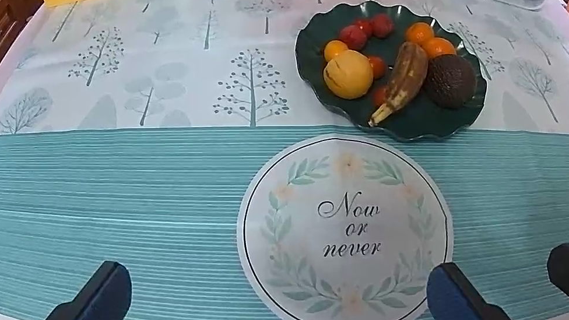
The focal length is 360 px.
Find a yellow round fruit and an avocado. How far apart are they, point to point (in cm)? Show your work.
Yellow round fruit: pixel (350, 73), depth ≈ 35.9 cm
Avocado: pixel (450, 84), depth ≈ 35.0 cm
Gap in the image plane ≈ 11.2 cm
Depth gap = 35.9 - 35.0 = 0.9 cm
Total distance = √(gap in the image plane² + depth gap²) = √(11.2² + 0.9²) = 11.2 cm
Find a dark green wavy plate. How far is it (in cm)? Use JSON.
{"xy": [421, 118], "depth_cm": 37.9}
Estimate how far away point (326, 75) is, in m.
0.375
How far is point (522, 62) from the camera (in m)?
0.447
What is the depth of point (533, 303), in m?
0.266
